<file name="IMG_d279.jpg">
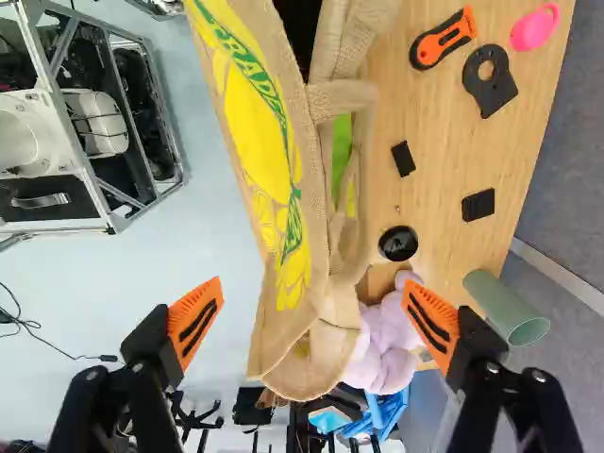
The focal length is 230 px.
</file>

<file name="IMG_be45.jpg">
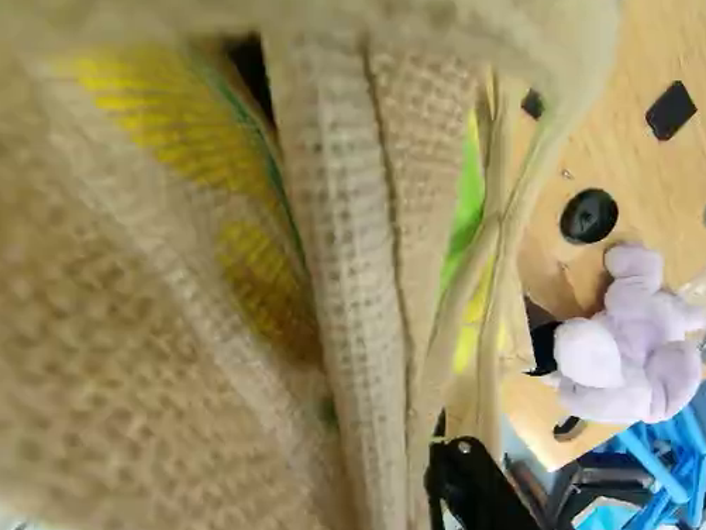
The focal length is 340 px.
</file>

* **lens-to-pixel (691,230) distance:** 55.2 centimeters
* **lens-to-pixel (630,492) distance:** 112.0 centimeters
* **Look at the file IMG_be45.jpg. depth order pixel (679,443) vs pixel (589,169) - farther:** pixel (679,443)
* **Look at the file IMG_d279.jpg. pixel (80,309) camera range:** 148.0 centimeters
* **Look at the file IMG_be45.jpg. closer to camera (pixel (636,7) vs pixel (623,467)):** pixel (636,7)
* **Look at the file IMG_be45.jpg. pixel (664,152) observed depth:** 50.8 centimeters
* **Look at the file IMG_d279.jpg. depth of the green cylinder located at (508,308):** 47.2 centimeters
